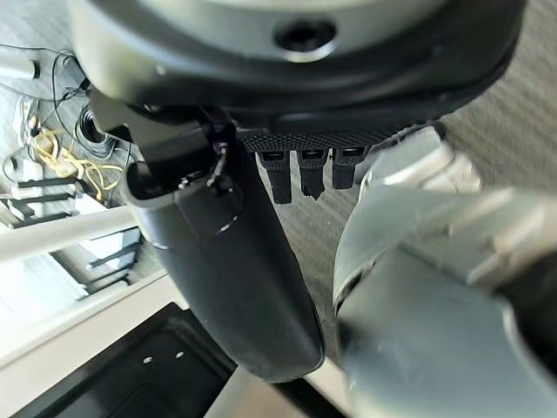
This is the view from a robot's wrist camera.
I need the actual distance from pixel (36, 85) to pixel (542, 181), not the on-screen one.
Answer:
149.5 cm
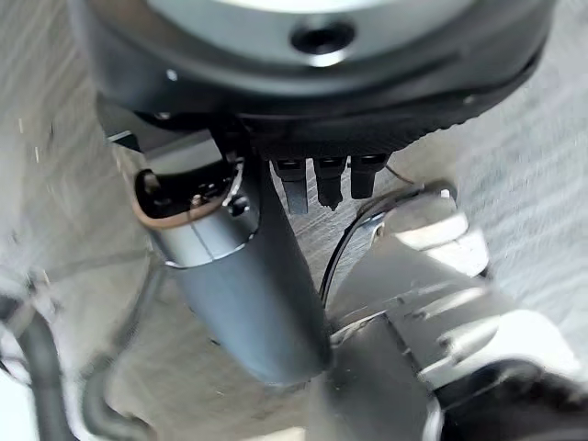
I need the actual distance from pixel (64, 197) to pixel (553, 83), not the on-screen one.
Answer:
125.5 cm
